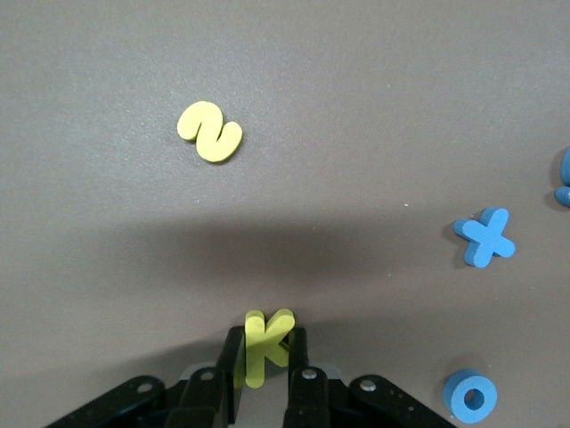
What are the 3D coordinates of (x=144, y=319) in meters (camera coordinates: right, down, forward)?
(-0.062, 0.044, 0.148)

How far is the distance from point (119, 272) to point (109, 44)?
3.66 inches

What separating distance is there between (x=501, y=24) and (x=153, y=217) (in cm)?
18.1

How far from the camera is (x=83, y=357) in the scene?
14.6 cm

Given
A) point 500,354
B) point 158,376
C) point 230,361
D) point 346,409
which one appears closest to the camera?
point 346,409

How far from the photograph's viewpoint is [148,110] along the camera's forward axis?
0.142m

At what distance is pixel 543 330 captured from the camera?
17.7 centimetres

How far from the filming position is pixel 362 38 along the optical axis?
15.1 cm

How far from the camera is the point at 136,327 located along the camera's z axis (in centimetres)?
14.8

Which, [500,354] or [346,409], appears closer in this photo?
[346,409]

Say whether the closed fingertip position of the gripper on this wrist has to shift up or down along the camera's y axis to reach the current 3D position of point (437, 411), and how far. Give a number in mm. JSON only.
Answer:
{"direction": "down", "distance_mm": 35}

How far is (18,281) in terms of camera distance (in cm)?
14.0

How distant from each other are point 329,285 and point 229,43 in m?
0.114

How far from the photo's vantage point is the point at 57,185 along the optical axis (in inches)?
5.47

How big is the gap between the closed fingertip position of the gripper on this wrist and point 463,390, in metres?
0.100

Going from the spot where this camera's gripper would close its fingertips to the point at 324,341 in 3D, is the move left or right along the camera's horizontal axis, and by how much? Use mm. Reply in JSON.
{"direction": "right", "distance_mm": 28}

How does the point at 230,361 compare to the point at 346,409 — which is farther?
the point at 230,361

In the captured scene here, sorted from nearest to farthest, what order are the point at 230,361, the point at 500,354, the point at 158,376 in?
the point at 230,361, the point at 158,376, the point at 500,354

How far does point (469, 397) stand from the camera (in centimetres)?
17.5

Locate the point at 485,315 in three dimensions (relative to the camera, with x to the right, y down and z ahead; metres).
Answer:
(0.099, 0.049, 0.172)

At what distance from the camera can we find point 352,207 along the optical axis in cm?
15.7

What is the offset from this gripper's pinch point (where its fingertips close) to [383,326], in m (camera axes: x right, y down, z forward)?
(0.056, -0.010, 0.000)

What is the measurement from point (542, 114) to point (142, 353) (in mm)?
218

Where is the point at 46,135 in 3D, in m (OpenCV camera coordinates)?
(-0.096, -0.033, 0.137)

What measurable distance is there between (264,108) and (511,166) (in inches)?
4.82
